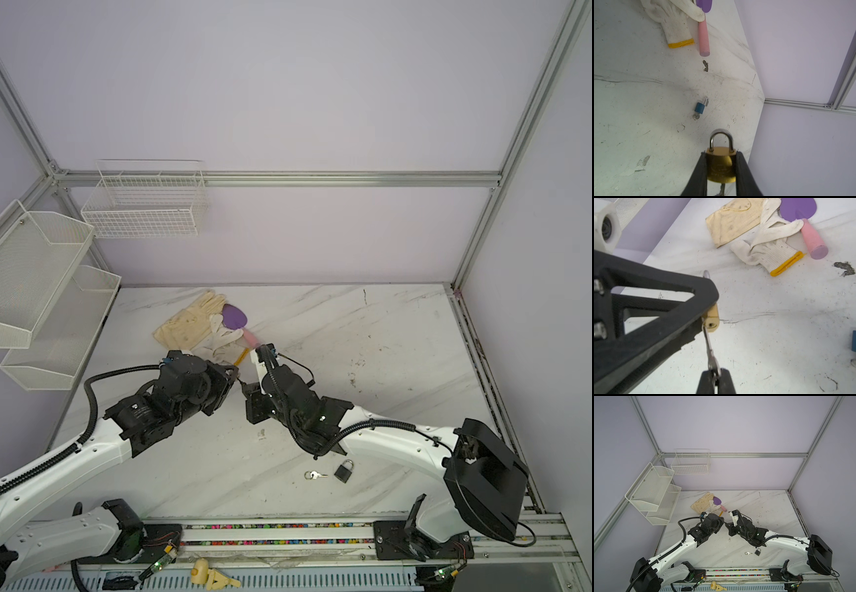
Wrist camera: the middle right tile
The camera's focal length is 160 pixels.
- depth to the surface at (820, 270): 28.4 cm
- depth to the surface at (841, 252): 28.4 cm
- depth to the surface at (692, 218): 52.1 cm
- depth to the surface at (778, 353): 25.2 cm
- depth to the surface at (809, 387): 22.3 cm
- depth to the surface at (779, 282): 30.3 cm
